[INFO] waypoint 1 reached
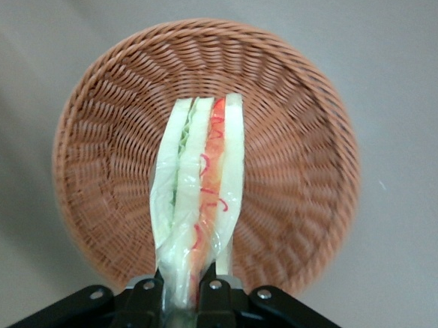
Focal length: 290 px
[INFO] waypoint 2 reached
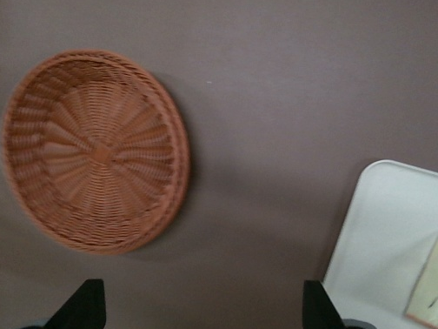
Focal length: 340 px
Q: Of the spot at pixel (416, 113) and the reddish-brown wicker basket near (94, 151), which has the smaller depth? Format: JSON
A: {"result": "spot at pixel (416, 113)"}
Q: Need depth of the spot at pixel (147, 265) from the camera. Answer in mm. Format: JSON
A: {"result_mm": 552}
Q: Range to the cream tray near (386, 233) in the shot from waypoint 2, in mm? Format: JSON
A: {"result_mm": 470}
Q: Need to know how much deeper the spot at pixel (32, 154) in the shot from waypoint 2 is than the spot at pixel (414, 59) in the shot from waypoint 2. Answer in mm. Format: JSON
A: {"result_mm": 100}
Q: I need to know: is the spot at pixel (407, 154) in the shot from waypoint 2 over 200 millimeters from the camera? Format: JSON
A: {"result": true}
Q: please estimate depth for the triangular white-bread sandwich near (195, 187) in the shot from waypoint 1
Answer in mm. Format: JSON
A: {"result_mm": 156}
